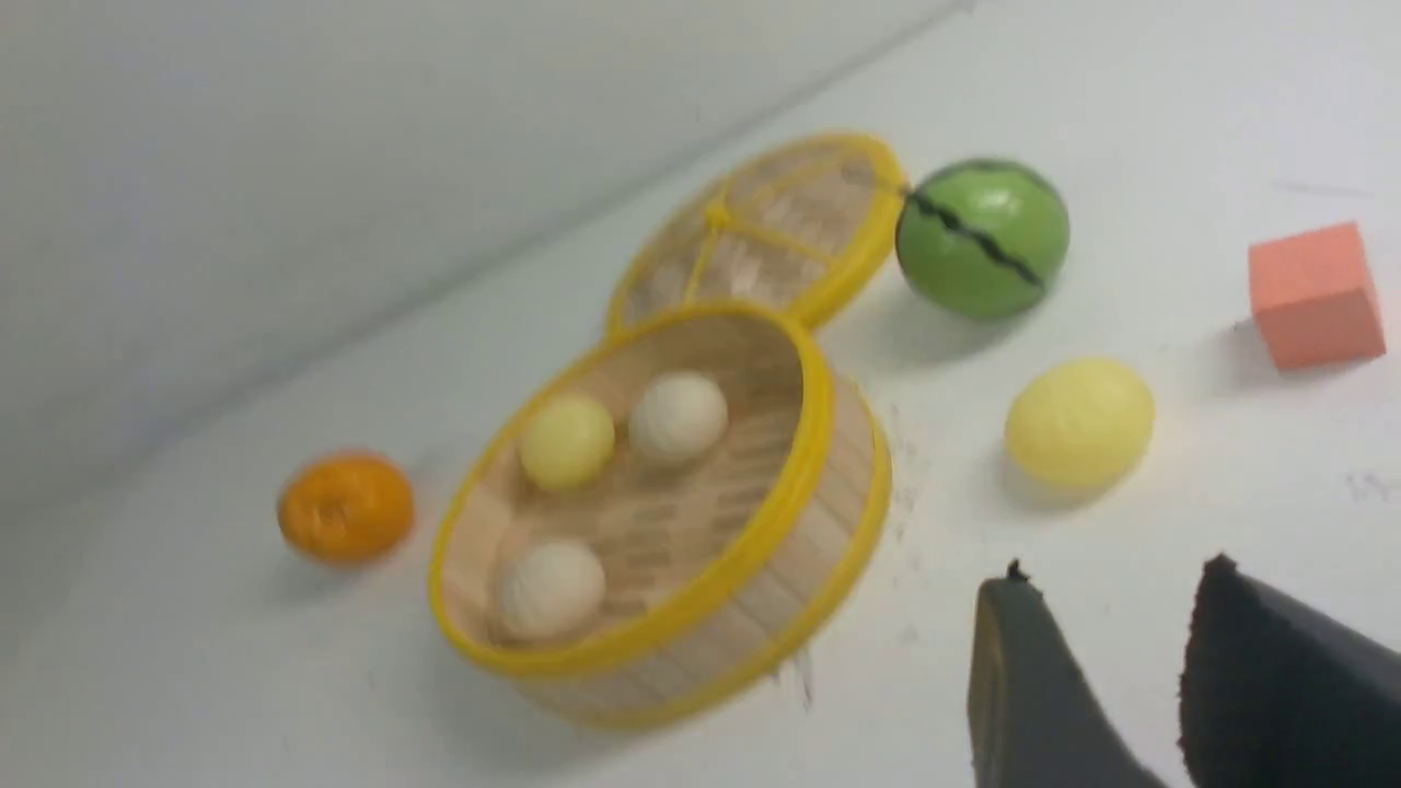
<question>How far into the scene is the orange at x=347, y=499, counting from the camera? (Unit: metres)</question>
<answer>0.606</answer>
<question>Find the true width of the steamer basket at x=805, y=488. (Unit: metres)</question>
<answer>0.183</answer>
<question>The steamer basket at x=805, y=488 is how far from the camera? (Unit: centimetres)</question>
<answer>37.3</answer>
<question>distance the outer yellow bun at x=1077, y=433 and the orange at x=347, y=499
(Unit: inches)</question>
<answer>17.3</answer>
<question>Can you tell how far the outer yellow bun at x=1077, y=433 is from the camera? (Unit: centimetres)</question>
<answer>34.4</answer>
